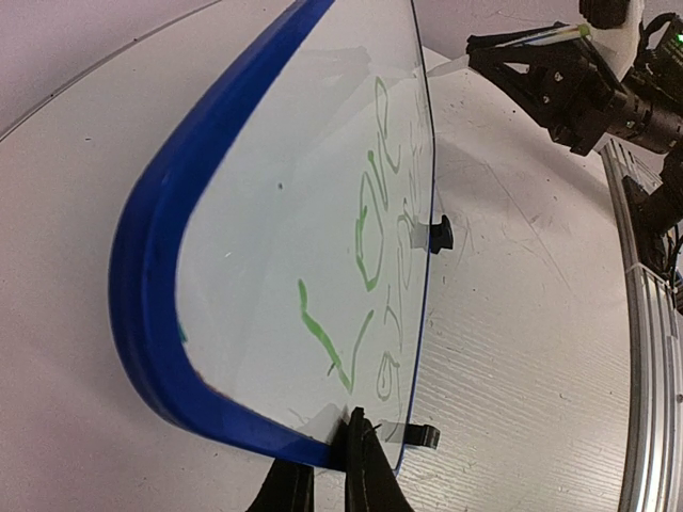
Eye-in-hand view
Query: The point at (76, 86) and the point at (299, 246): which is further from the camera?
A: the point at (299, 246)
B: the point at (76, 86)
Result: B
Query: What's the as-the-crow-flies distance from the point at (307, 196) to the point at (314, 322)?
A: 0.9 inches
B: 1.9 inches
Result: A
Query: Based on this photo, what's the distance between the point at (437, 154) and the point at (67, 104)?
A: 40.5 inches
B: 16.0 inches
C: 25.4 inches
D: 10.1 inches
Result: B
Query: Looking at this photo, what's the depth of the point at (437, 154)?
A: 9.5 inches
B: 3.9 inches
C: 6.1 inches
D: 14.7 inches
Result: D
Query: Give me the depth of the point at (61, 184).
A: 40.2 inches
B: 15.6 inches
C: 25.0 inches
D: 9.7 inches
Result: D
Query: In three-dimensional space, how far apart are the point at (76, 86) and the point at (61, 184)?
A: 6.0 inches
B: 16.4 inches
C: 9.9 inches
Result: A
Query: For the point at (314, 322) and the point at (67, 104), whose distance to the camera is larger?
A: the point at (314, 322)
B: the point at (67, 104)
Result: B
